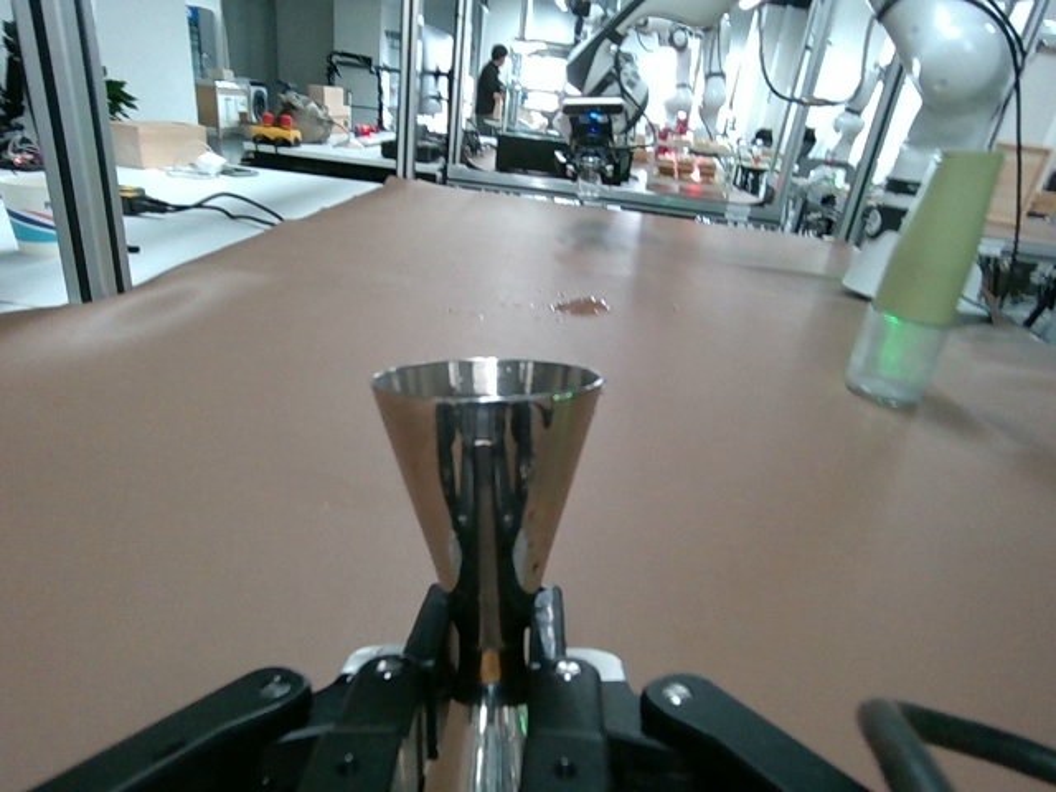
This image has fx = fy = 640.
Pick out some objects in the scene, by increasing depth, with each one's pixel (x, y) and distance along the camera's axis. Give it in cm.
cardboard box: [136, 144], 144.1 cm
yellow toy vehicle: [282, 134], 223.6 cm

